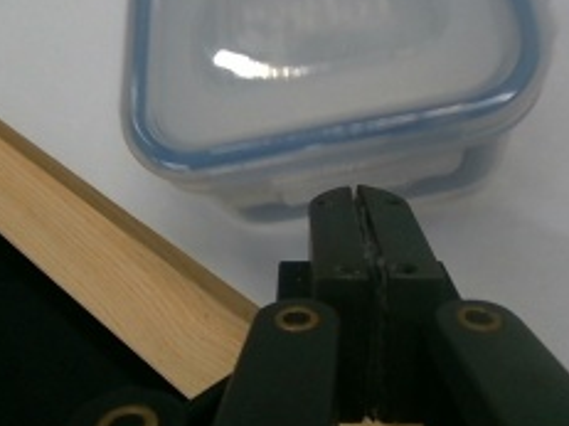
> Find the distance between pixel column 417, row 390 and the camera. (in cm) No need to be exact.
8 cm
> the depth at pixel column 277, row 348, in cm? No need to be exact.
7 cm
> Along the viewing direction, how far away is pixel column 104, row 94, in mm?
200 mm
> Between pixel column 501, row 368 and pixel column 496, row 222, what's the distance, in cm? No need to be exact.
9 cm
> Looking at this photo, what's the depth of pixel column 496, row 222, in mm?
145 mm
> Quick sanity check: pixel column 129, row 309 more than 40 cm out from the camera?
no
